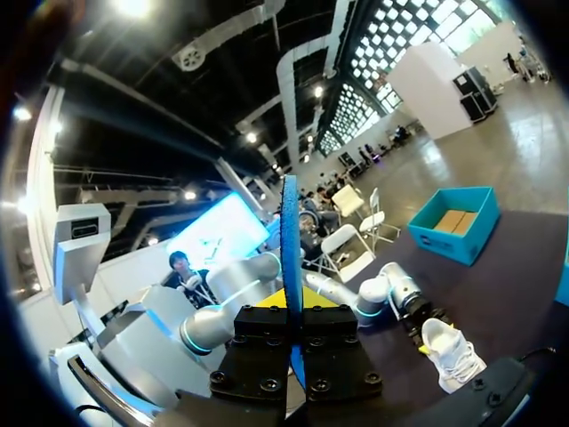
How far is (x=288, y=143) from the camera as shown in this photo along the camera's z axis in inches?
305.43

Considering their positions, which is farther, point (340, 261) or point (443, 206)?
point (340, 261)

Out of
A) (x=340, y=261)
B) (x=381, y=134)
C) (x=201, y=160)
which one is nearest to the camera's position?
(x=340, y=261)

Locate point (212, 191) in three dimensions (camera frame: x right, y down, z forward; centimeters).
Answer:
(-339.7, -109.4, 697.6)

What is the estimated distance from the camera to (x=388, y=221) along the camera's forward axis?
3167mm

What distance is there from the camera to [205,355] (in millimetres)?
401

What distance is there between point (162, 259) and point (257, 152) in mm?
6133

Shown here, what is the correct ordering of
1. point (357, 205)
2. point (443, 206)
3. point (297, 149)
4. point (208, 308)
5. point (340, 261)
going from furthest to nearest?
point (297, 149) > point (357, 205) > point (340, 261) > point (443, 206) > point (208, 308)

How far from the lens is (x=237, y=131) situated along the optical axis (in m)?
6.31

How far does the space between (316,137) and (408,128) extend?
13.364ft

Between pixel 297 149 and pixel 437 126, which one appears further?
pixel 297 149

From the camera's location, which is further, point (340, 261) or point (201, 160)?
point (201, 160)

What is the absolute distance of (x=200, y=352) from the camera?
379 millimetres

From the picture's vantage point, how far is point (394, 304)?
51.7cm

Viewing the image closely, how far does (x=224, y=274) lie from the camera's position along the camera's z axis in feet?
1.33

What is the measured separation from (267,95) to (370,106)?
13.711 ft

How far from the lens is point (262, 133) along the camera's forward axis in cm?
704.5

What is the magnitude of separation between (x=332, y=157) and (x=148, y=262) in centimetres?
735.3

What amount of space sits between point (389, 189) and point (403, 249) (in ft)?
13.28

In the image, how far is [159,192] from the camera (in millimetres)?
5111

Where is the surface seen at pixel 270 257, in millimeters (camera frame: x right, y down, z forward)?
(-86, 126, 597)

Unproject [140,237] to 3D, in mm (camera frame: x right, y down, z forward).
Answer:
(-5330, 649, 4677)

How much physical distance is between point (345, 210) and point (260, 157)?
223.81 inches
